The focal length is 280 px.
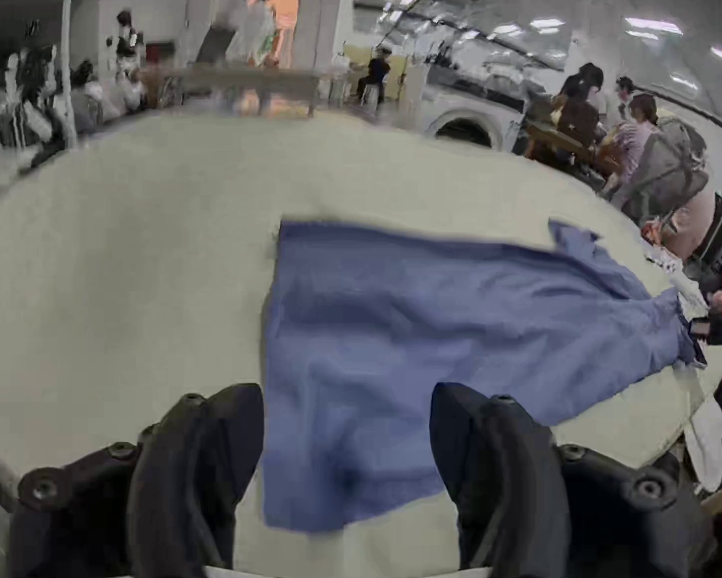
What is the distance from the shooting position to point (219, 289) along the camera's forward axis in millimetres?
238

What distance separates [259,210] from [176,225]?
4.31 inches

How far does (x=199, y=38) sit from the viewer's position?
3.14m

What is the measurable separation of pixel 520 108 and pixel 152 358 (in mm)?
1695

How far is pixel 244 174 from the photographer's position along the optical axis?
414mm

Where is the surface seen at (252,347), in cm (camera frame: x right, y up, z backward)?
(-8.4, -4.7, -20.7)

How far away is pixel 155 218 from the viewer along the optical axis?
0.946 ft

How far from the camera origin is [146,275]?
0.23m

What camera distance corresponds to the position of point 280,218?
33.6cm

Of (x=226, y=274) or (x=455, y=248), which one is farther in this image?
(x=455, y=248)

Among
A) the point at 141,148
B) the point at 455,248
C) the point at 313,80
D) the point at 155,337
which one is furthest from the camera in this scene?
the point at 313,80

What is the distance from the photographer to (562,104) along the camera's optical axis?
3.791ft

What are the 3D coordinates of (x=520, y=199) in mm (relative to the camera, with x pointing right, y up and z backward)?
(386, 205, -589)

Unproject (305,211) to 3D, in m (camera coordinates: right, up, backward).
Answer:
(-0.073, 0.101, -0.356)

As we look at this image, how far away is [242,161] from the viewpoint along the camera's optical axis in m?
0.46

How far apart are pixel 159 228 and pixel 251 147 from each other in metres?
0.34

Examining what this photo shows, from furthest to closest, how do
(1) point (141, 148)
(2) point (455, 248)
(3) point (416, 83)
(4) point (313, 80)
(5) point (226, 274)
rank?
(3) point (416, 83) → (4) point (313, 80) → (1) point (141, 148) → (2) point (455, 248) → (5) point (226, 274)

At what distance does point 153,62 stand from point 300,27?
2.90 meters

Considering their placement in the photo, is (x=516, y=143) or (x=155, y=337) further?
(x=516, y=143)

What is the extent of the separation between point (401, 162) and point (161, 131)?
26.29 inches

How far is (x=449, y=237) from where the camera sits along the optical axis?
1.224 ft

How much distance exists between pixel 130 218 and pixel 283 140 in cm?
43.7

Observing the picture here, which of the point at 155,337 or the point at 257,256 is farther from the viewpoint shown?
the point at 257,256
